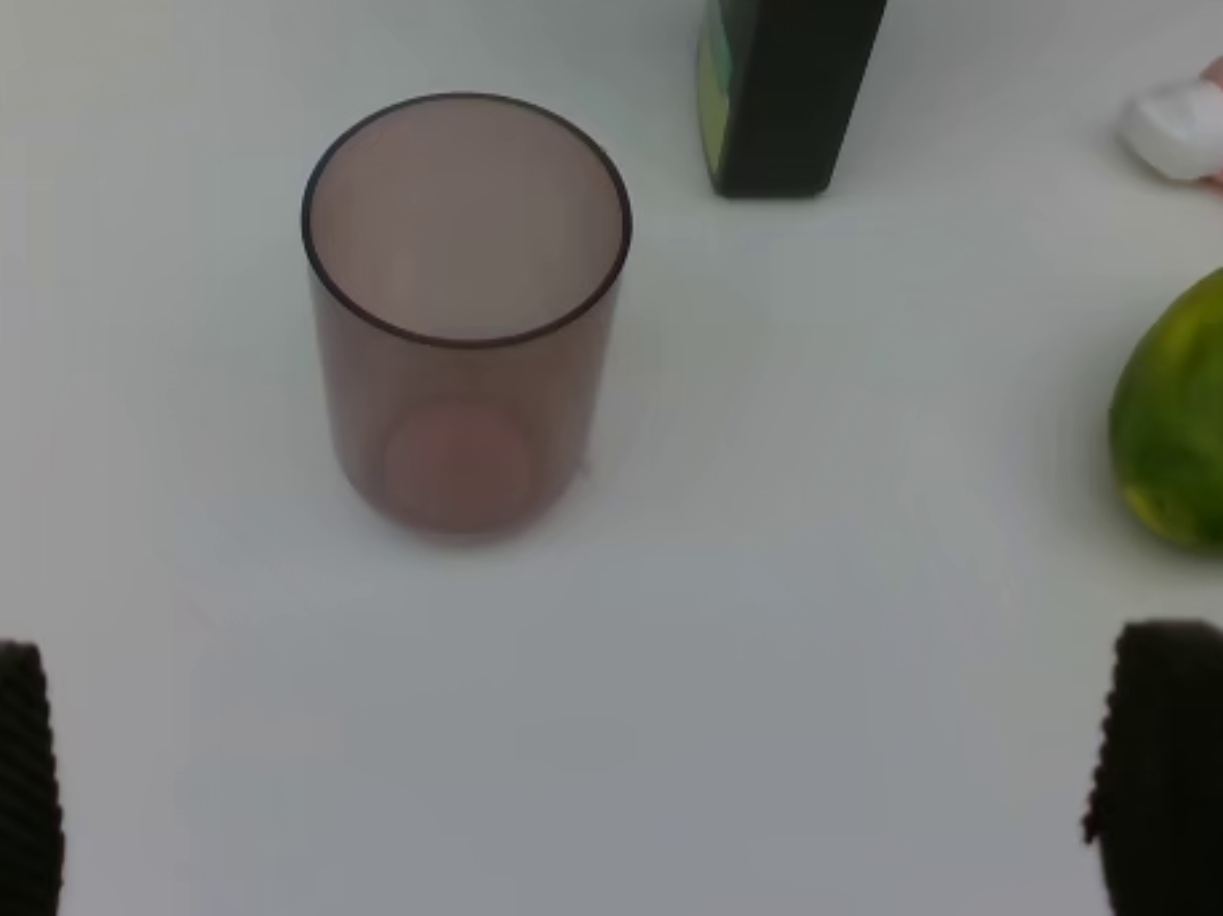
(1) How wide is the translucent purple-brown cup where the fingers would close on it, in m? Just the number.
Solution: 0.070
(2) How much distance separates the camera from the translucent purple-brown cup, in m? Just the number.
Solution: 0.413
